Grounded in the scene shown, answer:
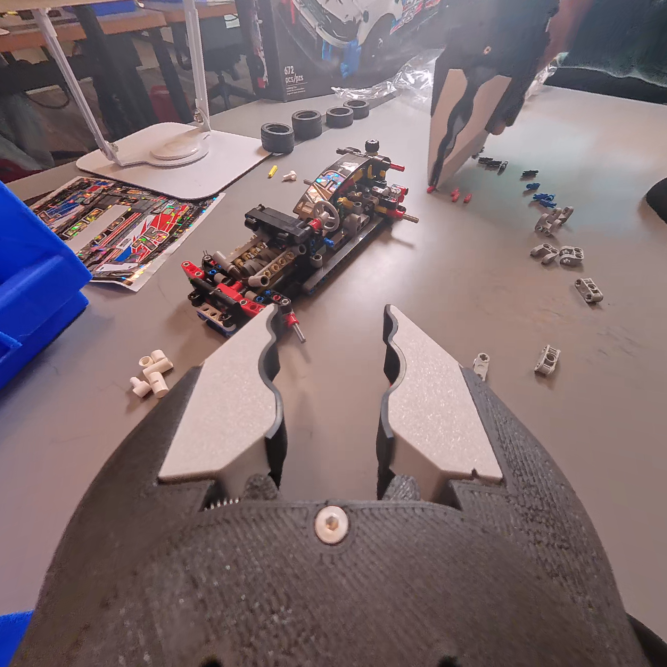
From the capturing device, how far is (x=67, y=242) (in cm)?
27.3

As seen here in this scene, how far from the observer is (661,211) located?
0.280 metres

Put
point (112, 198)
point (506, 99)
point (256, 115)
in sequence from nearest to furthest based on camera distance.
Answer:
point (506, 99) → point (112, 198) → point (256, 115)

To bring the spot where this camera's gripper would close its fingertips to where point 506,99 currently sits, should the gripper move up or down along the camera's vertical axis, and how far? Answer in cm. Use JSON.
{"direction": "up", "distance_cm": 20.0}

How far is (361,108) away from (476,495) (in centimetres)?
54.4

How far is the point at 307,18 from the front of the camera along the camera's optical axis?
0.436 metres

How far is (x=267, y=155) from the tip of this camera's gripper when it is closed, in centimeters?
32.5

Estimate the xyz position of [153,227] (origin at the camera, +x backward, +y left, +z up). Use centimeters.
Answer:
(-28.6, 18.4, 10.8)

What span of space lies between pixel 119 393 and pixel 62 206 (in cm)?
27.6

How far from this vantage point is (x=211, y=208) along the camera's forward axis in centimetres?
30.6

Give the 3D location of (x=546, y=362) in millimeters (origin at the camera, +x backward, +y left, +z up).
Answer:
(-184, -140, -19)

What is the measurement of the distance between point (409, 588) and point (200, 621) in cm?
3.1

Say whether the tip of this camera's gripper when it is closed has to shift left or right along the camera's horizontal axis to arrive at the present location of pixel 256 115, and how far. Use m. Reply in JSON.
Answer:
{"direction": "left", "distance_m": 0.129}

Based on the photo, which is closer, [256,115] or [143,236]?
[143,236]

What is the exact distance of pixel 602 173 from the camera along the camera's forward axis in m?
0.335

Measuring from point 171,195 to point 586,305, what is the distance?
414mm

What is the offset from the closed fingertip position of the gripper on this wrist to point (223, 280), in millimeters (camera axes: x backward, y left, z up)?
(-51, 80, 24)

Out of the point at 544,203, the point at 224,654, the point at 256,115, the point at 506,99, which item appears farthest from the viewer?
the point at 256,115

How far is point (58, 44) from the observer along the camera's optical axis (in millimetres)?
250

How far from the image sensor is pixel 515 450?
2.65 inches

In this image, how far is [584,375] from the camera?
183mm

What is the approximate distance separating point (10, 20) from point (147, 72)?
813mm

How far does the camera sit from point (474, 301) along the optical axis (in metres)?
0.222

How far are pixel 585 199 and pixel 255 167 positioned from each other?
384 millimetres

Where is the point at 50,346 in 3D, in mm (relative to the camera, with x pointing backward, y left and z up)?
(-204, 206, -9)

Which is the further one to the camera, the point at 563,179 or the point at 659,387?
the point at 563,179

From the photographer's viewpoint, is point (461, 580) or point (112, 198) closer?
point (461, 580)
